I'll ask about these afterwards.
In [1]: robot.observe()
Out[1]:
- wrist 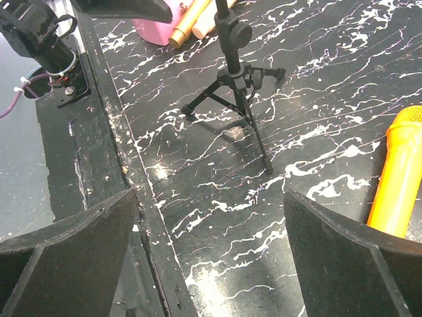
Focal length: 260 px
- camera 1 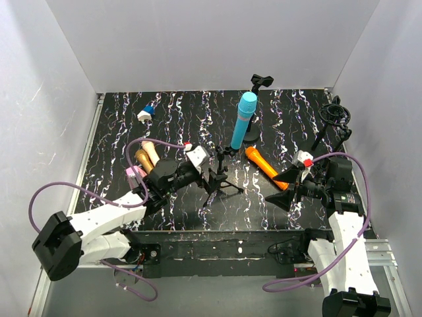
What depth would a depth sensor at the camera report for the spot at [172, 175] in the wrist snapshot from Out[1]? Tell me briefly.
Estimated at 36.4 cm.

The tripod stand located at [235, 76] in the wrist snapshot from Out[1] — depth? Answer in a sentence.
It's 28.2 cm away.

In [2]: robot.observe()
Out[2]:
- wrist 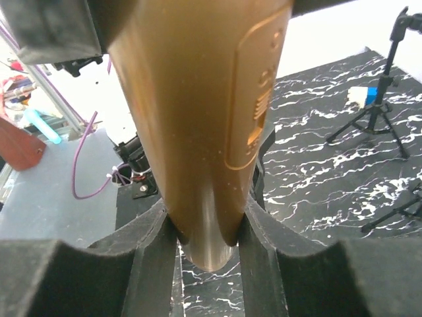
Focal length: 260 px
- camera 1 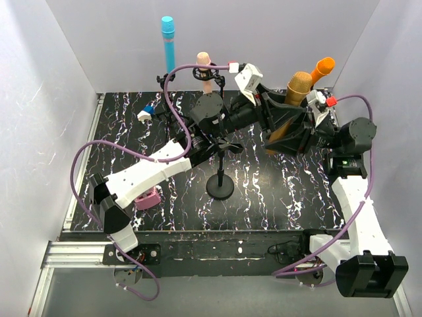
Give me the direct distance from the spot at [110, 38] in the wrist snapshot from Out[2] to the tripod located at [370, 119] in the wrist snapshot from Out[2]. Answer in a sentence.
It comes to 65.4 cm.

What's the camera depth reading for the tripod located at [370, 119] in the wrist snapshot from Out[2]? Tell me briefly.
57.8 cm.

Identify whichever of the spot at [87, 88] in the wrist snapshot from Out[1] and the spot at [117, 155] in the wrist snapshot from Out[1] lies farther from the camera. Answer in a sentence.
The spot at [87, 88] in the wrist snapshot from Out[1] is the more distant one.

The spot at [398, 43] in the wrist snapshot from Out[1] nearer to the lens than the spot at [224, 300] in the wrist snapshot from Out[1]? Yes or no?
No

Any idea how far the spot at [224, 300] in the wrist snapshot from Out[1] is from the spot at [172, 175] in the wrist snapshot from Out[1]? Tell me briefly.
17.0 cm

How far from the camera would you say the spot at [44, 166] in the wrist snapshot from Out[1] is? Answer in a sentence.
The camera is 42.6 cm from the spot at [44, 166] in the wrist snapshot from Out[1].

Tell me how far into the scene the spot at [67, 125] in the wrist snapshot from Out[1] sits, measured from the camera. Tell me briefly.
About 45.7 cm from the camera.

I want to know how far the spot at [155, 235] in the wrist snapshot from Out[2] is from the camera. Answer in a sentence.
The spot at [155, 235] in the wrist snapshot from Out[2] sits about 8.2 cm away.

